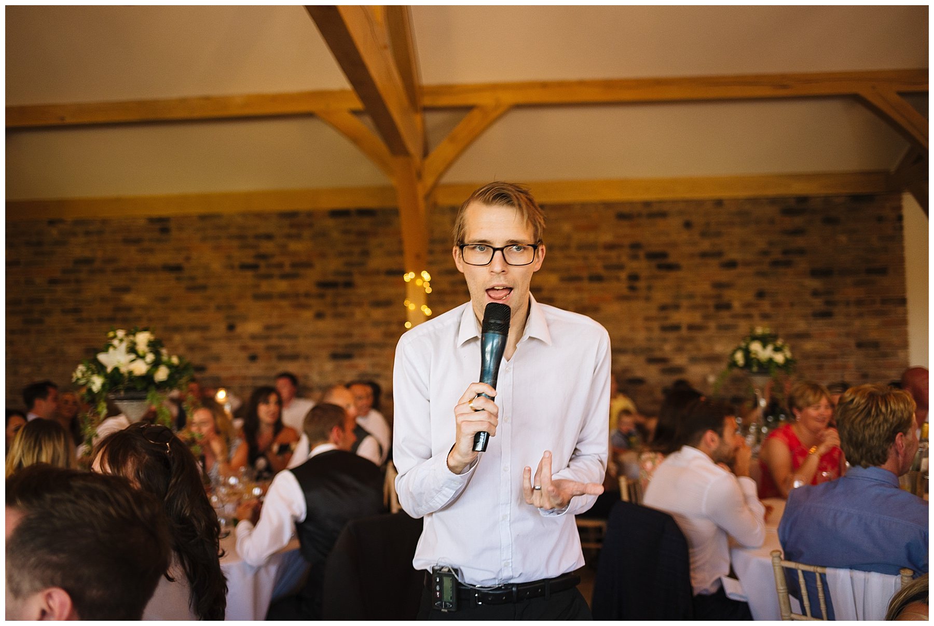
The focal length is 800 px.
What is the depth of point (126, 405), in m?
4.02
